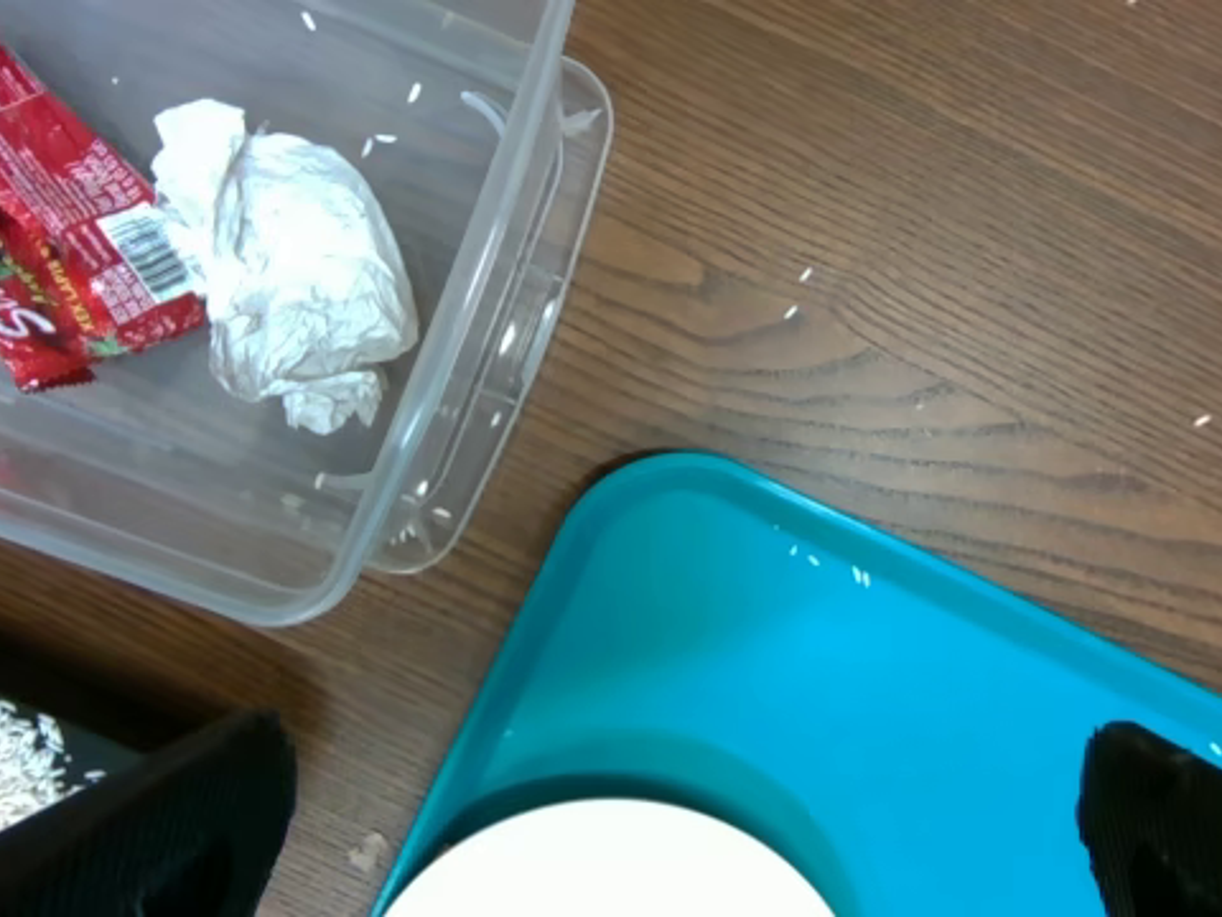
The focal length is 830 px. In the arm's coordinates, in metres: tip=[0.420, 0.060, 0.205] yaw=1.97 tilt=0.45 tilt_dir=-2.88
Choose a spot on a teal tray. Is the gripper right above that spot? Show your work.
Teal tray: pixel (765, 671)
Spot straight below the gripper: (651, 546)
Offset right in the image ≈ 0.042 m
Offset up in the image ≈ -0.046 m
Image right, in the arm's axes = (cos(yaw), sin(yaw)) = (cos(1.97), sin(1.97)) = (-0.389, 0.921)
Image up, in the arm's axes = (-sin(yaw), cos(yaw)) = (-0.921, -0.389)
Move = offset right * image right + offset up * image up = 0.042 * (-0.389, 0.921) + (-0.046) * (-0.921, -0.389) = (0.026, 0.057) m
New position = tip + move = (0.420, 0.060) + (0.026, 0.057) = (0.446, 0.117) m
Distance to move = sqrt(0.026^2 + 0.057^2) = 0.063 m
Lined up (within 0.02 m)? 0.063 >= 0.02, so no
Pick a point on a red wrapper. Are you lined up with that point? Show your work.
Red wrapper: pixel (52, 220)
Spot straight below the gripper: (651, 546)
Offset right in the image ≈ -0.176 m
Offset up in the image ≈ 0.100 m
Image right, in the arm's axes = (cos(yaw), sin(yaw)) = (cos(1.97), sin(1.97)) = (-0.389, 0.921)
Image up, in the arm's axes = (-sin(yaw), cos(yaw)) = (-0.921, -0.389)
Move = offset right * image right + offset up * image up = -0.176 * (-0.389, 0.921) + 0.100 * (-0.921, -0.389) = (-0.024, -0.201) m
New position = tip + move = (0.420, 0.060) + (-0.024, -0.201) = (0.396, -0.141) m
Distance to move = sqrt((-0.024)^2 + (-0.201)^2) = 0.202 m
Lined up (within 0.02 m)? 0.202 >= 0.02, so no
